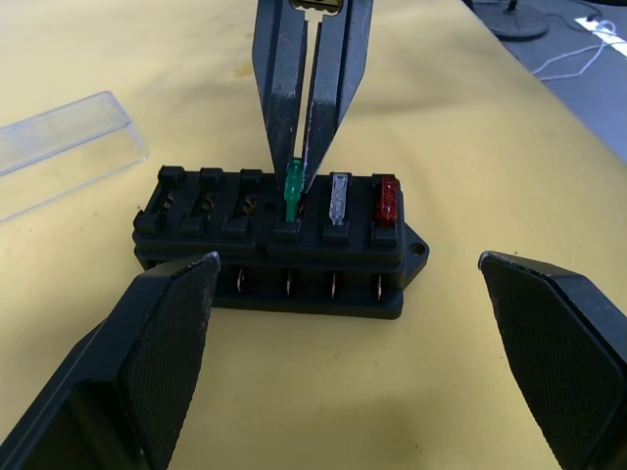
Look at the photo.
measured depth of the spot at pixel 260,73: 12.2 centimeters.
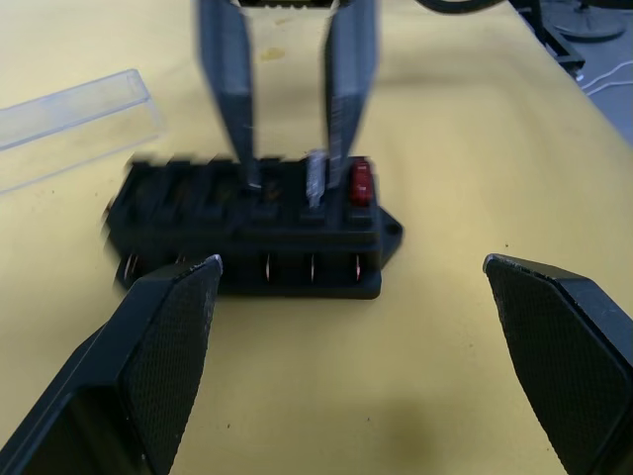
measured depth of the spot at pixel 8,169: 18.9 centimeters.
